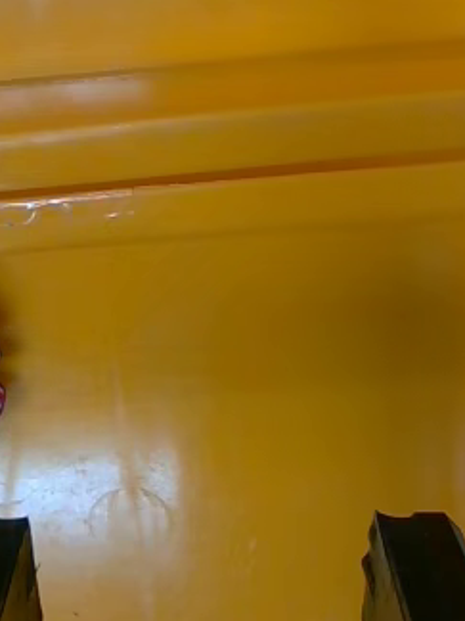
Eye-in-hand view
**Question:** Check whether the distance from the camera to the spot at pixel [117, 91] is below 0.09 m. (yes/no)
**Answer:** no

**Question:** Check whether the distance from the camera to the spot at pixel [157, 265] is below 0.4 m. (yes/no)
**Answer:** yes

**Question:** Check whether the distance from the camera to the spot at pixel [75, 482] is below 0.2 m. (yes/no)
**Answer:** no

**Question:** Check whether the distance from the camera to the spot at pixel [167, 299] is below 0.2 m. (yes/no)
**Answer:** no

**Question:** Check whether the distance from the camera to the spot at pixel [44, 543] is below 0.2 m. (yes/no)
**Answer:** no

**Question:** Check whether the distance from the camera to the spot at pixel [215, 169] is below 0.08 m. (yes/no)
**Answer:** no

